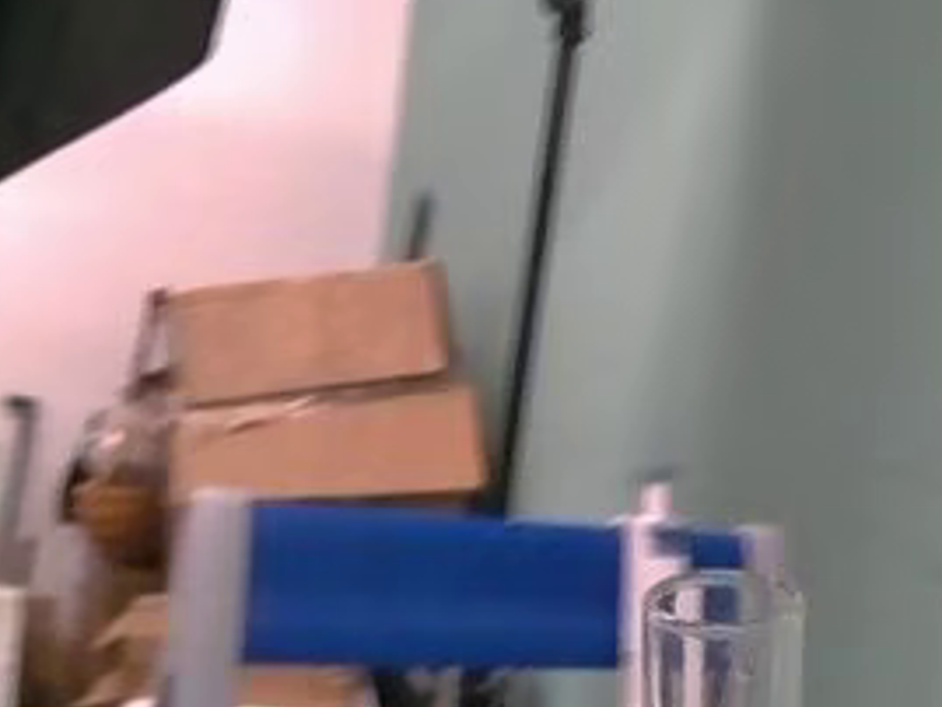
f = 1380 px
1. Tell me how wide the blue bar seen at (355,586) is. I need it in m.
0.068 meters.
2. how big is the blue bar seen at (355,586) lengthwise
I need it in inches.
6.9 inches.
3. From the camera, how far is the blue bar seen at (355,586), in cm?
61.5 centimeters.
